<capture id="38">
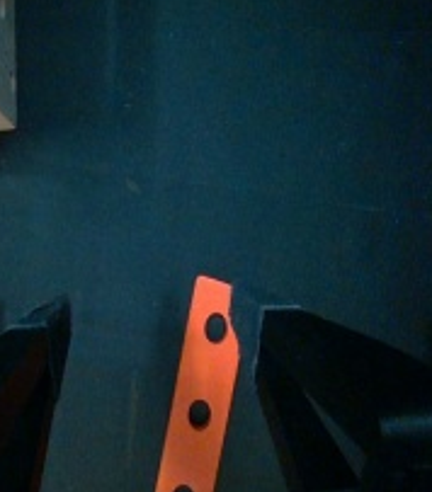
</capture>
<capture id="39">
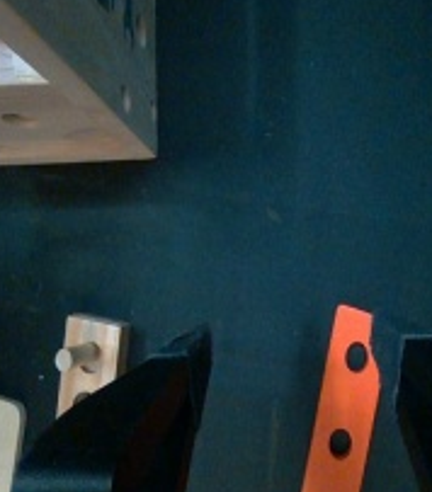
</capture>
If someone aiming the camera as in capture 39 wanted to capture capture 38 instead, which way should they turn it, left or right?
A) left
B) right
B
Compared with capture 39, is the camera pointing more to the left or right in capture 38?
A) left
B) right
B
